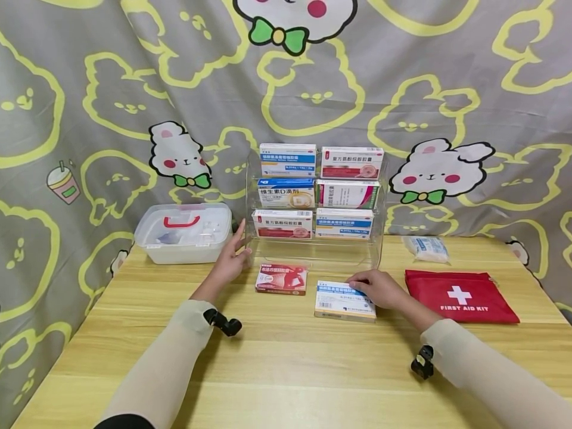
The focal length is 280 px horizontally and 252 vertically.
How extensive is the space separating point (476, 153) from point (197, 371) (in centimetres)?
73.3

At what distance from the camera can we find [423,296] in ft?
1.92

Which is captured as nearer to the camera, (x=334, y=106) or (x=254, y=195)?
(x=334, y=106)

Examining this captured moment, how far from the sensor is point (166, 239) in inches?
28.21

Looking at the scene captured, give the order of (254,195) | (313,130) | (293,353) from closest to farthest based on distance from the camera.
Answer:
(293,353) < (313,130) < (254,195)

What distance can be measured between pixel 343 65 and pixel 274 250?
1.591 feet

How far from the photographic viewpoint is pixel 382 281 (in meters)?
0.54

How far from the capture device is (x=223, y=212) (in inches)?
28.02

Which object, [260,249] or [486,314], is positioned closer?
[486,314]

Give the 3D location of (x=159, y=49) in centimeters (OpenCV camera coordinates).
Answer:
(-20.9, -30.2, 46.3)

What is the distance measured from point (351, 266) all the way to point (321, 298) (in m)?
0.14

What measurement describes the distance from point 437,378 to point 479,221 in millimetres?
432

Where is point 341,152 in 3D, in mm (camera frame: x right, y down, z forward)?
(119, -148, 597)

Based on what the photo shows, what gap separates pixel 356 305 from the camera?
1.873 feet

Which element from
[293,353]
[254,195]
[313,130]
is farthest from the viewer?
[254,195]

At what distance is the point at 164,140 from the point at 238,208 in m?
0.25

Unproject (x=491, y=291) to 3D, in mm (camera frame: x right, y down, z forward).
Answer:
(440, 183, 584)

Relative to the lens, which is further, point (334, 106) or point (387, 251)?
point (387, 251)

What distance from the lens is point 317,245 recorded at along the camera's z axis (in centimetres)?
74.6

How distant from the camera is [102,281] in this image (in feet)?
2.11

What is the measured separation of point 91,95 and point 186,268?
17.94 inches

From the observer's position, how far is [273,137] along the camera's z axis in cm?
61.9

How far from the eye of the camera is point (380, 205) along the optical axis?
2.093 feet
